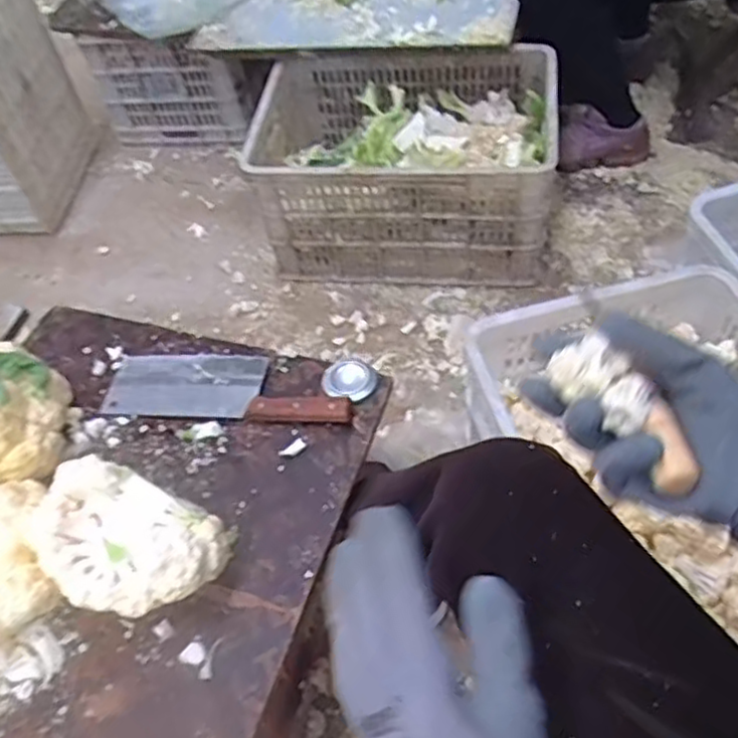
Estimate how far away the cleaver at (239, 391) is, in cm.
86.9
